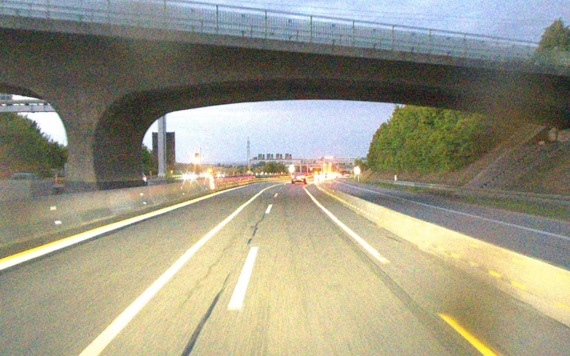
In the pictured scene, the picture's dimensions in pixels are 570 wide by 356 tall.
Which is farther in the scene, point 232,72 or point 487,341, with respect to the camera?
point 232,72

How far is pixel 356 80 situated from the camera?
122 ft

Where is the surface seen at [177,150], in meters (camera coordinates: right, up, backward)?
(-8.77, 2.15, -55.44)

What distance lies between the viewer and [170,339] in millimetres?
6235

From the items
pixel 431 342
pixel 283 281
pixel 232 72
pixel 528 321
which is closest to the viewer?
pixel 431 342

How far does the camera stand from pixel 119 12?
2933 cm

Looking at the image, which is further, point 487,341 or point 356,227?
point 356,227

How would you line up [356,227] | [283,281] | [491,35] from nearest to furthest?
[283,281] < [356,227] < [491,35]

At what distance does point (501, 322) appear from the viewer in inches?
274

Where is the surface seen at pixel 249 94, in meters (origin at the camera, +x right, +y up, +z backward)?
(-2.18, 4.89, -41.81)

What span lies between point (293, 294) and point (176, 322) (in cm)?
197

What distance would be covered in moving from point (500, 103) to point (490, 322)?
46511 millimetres

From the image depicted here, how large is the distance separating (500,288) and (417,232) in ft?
18.5

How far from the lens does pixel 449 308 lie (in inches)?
300

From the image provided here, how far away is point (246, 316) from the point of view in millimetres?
7263

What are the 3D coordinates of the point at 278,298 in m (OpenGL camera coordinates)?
(-0.08, -1.38, -8.23)

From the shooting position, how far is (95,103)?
101 feet

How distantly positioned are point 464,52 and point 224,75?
13.9 meters

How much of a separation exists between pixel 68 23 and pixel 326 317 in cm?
2415

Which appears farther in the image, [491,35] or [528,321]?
[491,35]

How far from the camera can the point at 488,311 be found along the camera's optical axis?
24.9ft

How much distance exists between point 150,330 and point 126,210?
686 inches

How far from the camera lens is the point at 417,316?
23.9ft
